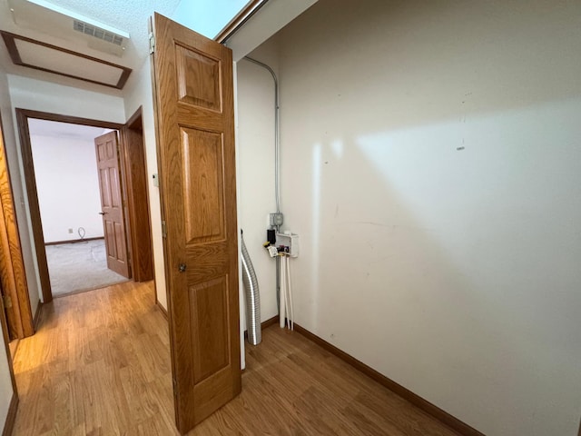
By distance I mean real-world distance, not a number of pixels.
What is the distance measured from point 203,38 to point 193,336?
159 cm

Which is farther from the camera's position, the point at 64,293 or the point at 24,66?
the point at 64,293

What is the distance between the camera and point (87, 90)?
2734 mm

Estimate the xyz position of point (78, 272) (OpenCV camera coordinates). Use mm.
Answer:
(-3411, 869, 3662)

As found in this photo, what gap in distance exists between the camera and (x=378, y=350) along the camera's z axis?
1.61 meters

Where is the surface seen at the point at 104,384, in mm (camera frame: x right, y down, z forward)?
(-1303, 1169, 1598)

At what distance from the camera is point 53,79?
2488 millimetres

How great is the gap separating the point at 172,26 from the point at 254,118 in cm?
95

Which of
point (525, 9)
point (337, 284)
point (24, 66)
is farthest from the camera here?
point (24, 66)

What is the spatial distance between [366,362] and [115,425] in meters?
1.62

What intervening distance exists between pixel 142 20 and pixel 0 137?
154 centimetres

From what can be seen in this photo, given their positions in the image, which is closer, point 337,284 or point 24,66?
point 337,284

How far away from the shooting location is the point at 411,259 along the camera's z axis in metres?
1.38

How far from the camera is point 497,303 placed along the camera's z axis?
44.0 inches

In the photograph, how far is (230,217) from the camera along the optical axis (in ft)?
4.52

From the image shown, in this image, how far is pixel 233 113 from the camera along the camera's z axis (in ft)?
4.42

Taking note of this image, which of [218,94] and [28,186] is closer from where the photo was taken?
[218,94]

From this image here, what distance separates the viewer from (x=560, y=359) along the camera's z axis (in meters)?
0.99

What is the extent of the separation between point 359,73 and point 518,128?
0.95m

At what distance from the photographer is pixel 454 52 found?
115cm

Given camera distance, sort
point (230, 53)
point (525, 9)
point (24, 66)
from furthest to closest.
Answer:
point (24, 66) → point (230, 53) → point (525, 9)

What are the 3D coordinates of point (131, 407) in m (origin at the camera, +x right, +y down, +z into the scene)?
(-1.00, 1.19, 1.43)

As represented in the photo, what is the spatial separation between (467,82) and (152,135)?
2425 mm
